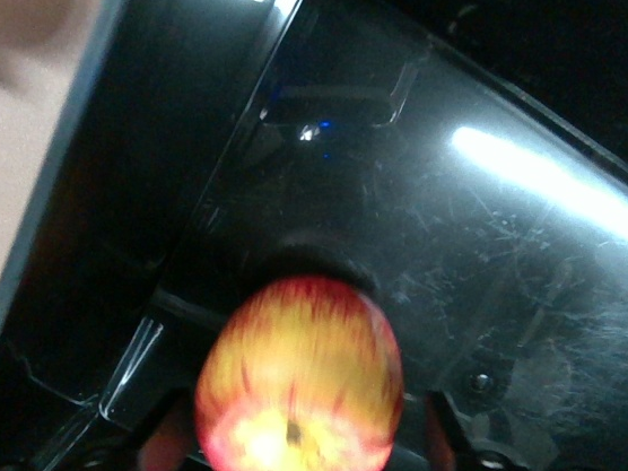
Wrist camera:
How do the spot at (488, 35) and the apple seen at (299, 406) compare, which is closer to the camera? The apple seen at (299, 406)
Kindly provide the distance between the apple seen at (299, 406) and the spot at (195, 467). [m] 0.124 m
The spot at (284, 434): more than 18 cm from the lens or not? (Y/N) N
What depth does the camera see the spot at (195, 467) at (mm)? 212 mm
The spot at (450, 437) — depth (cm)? 11.7 cm
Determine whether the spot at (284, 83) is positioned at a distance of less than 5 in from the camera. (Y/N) N
